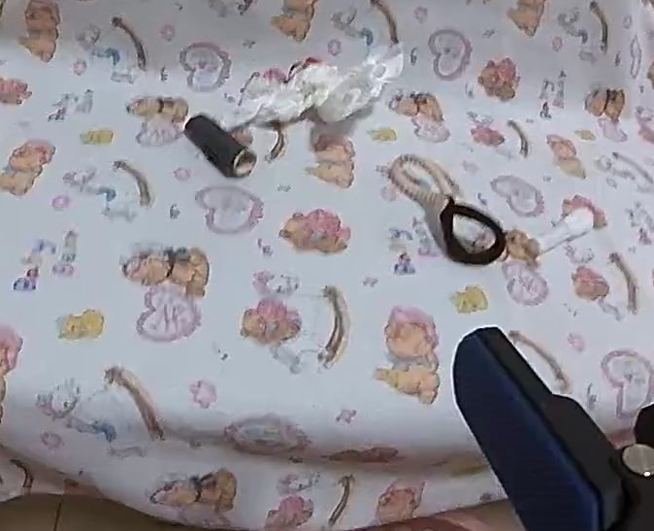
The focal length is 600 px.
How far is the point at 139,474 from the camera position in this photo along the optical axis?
22.5 centimetres

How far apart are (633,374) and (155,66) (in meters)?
0.327

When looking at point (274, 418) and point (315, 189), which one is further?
point (315, 189)

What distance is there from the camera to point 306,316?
0.246 metres

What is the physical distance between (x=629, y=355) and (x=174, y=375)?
0.206 meters

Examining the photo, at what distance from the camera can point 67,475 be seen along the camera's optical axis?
22.3 centimetres

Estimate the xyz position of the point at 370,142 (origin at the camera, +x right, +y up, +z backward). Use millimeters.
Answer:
(26, 71, -345)

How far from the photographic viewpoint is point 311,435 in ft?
0.716

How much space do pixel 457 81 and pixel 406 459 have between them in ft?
0.862

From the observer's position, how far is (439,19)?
1.225 feet

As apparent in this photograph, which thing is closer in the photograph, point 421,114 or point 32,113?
point 32,113

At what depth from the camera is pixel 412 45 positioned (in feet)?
1.244

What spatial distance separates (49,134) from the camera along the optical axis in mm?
297

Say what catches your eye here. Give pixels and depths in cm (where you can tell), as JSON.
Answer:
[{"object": "black ring", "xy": [473, 233]}, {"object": "black spool", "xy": [220, 146], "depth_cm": 30.3}, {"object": "cloth-covered table", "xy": [204, 335], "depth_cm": 22.9}]

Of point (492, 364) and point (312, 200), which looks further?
point (312, 200)

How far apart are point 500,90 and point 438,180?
0.119 metres

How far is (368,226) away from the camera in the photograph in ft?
0.960

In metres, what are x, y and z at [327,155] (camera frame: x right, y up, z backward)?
(0.001, 0.061, -0.329)
